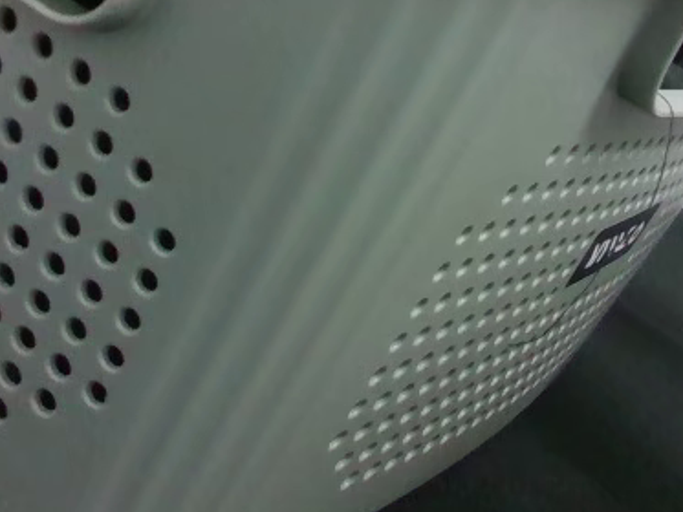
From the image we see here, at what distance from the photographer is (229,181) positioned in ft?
0.675

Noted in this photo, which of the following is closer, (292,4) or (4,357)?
(292,4)

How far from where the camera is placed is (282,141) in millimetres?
200

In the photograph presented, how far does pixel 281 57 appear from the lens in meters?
0.194

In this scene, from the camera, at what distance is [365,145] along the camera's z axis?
0.199m

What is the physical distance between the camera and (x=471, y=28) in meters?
0.191

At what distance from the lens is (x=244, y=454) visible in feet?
0.778

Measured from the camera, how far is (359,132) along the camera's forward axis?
0.198m

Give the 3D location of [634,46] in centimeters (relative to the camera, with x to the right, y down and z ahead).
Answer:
(6.1, -4.4, 23.1)

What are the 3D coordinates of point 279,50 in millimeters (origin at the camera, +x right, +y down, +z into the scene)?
(-11, -36, 193)

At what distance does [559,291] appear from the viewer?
12.52 inches

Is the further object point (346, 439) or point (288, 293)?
point (346, 439)

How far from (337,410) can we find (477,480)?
139mm

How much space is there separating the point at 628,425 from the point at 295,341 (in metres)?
0.278

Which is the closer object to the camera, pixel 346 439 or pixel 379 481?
pixel 346 439

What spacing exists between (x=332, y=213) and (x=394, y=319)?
0.041 metres

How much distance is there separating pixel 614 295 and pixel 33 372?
0.241 metres
